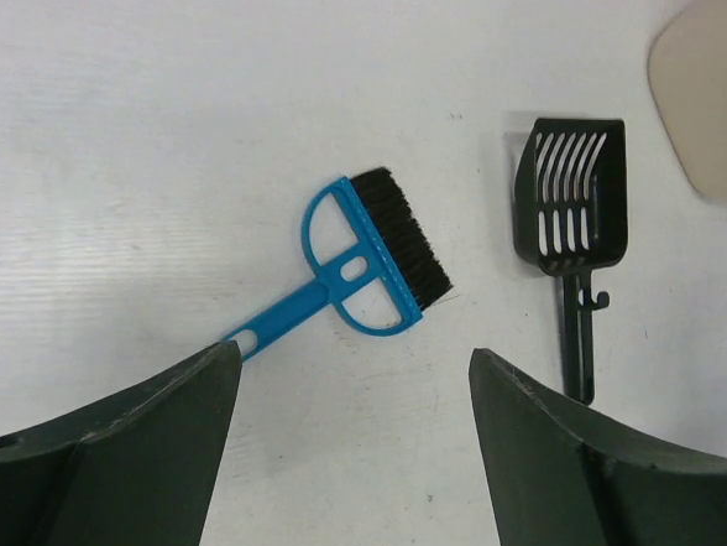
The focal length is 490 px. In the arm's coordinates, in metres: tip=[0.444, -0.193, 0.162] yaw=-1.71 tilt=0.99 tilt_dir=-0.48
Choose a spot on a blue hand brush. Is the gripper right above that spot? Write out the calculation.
Blue hand brush: at (393, 247)
Spot straight below the gripper: (243, 333)
Error right in the image ~ 0.096 m
Error up in the image ~ 0.057 m
Image right, in the arm's axes = (cos(yaw), sin(yaw)) = (cos(-1.71), sin(-1.71)) = (-0.139, -0.990)
Image up, in the arm's axes = (-sin(yaw), cos(yaw)) = (0.990, -0.139)
Move = error right * image right + error up * image up = 0.096 * (-0.139, -0.990) + 0.057 * (0.990, -0.139) = (0.043, -0.103) m
Goal = tip + move = (0.444, -0.193) + (0.043, -0.103) = (0.487, -0.296) m
Distance to move = sqrt(0.043**2 + (-0.103)**2) = 0.112 m
Lined up (within 0.02 m)? 0.112 >= 0.02, so no
